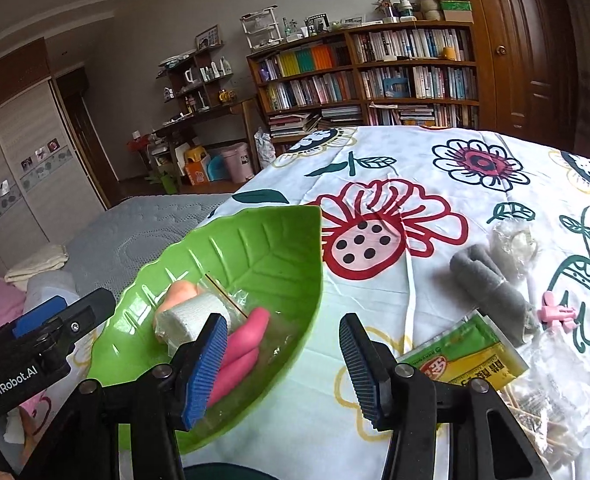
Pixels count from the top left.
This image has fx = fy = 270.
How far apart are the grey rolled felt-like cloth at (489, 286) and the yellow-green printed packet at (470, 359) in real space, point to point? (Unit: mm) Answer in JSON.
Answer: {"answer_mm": 58}
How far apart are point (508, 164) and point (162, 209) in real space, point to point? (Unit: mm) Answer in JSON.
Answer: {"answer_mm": 1505}
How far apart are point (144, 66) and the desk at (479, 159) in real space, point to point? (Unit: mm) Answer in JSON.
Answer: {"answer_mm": 3479}
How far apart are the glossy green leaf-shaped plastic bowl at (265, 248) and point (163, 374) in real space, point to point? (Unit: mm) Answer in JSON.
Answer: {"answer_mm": 190}
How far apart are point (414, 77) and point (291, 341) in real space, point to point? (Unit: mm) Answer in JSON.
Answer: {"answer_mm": 1765}
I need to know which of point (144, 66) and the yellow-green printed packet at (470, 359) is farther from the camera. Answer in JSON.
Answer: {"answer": "point (144, 66)"}
